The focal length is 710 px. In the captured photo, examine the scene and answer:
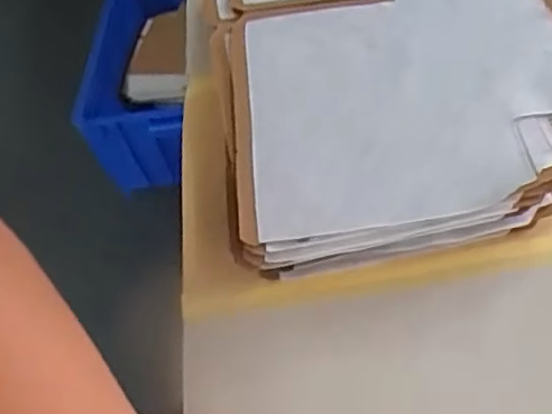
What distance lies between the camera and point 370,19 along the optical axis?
1.373ft

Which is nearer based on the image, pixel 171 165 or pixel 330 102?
pixel 330 102

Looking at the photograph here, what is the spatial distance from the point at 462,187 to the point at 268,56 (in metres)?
0.15

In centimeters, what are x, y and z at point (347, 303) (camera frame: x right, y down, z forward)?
(3.5, 4.7, 34.4)

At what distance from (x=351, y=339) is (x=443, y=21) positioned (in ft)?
0.65

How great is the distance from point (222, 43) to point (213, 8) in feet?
0.11

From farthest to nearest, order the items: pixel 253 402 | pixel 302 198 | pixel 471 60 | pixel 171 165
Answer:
pixel 171 165, pixel 471 60, pixel 302 198, pixel 253 402

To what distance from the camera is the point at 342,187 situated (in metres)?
0.35

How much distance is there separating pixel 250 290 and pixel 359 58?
0.15m

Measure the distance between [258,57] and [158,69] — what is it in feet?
3.34

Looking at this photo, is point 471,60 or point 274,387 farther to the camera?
point 471,60

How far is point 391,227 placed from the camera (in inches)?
12.70

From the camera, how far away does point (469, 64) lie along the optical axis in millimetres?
385

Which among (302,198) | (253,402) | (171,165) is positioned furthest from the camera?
(171,165)

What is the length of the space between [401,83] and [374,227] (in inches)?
4.18

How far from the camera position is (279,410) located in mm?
311

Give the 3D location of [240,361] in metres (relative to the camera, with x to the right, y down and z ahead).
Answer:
(-0.015, 0.070, 0.329)

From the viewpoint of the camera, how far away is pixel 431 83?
0.38 meters

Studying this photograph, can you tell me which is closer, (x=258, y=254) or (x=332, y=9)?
(x=258, y=254)

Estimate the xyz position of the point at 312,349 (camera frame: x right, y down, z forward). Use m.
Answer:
(0.017, 0.066, 0.331)

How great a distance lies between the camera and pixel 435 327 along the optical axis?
1.069 ft

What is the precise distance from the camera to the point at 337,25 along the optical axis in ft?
1.38

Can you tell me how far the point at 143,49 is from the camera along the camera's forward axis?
4.804 ft
